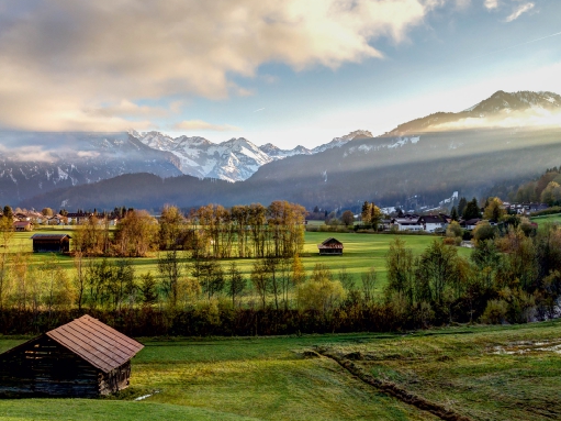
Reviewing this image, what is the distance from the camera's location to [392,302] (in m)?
68.2

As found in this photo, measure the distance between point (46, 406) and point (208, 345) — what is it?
2843cm

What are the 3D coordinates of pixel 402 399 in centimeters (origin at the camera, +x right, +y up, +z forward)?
(930, -1456, 3703)

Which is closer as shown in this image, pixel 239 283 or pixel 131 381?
pixel 131 381

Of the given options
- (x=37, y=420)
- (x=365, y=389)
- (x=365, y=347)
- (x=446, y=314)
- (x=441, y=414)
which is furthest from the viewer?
(x=446, y=314)

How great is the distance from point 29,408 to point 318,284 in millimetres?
44861

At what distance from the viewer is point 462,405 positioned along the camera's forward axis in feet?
116

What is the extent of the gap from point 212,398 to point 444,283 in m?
51.9

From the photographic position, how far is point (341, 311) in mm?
66507

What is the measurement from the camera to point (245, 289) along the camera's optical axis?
258 feet

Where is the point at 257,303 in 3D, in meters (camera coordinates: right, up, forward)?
(-3.61, -13.99, 69.73)

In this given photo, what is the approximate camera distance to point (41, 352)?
36126 millimetres

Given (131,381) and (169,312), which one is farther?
(169,312)

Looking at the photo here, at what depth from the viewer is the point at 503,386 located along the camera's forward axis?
3886 centimetres

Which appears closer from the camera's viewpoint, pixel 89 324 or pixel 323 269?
pixel 89 324

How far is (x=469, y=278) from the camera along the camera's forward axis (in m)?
77.6

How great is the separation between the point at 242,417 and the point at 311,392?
29.9ft

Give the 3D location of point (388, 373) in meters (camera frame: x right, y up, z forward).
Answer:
(9.84, -15.04, 44.21)

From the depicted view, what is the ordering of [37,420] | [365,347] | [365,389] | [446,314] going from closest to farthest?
1. [37,420]
2. [365,389]
3. [365,347]
4. [446,314]

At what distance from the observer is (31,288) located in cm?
6858

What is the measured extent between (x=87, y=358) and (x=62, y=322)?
3099cm

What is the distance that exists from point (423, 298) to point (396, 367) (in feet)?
101

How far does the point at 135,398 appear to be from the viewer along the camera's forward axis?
120 ft
